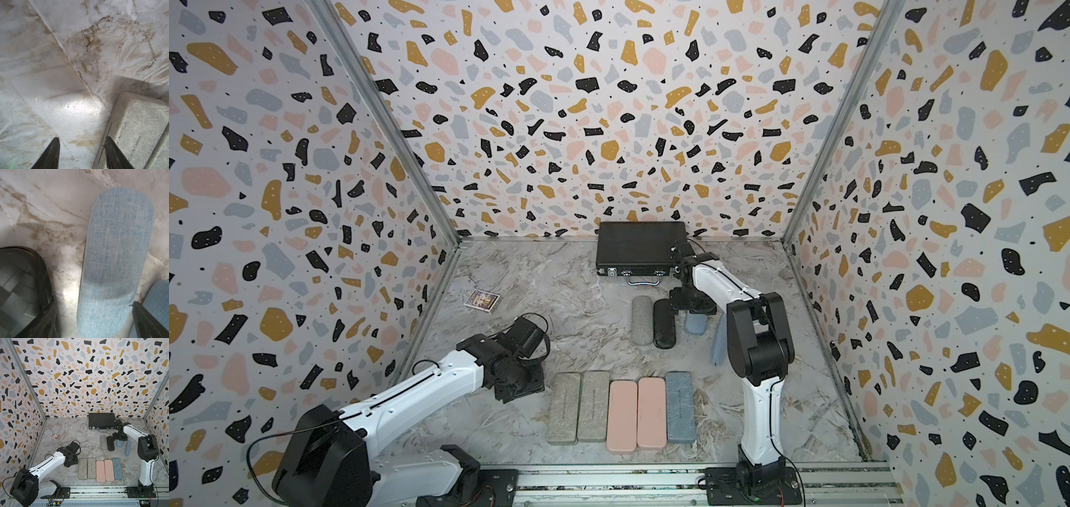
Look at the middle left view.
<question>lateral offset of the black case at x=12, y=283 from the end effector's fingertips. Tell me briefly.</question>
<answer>Estimate: 7.7 centimetres to the left.</answer>
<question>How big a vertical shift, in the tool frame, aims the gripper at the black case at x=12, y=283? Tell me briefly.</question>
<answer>Approximately 2.5 centimetres up.</answer>
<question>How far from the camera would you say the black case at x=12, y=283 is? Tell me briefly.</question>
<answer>The camera is 8.8 centimetres from the black case at x=12, y=283.</answer>
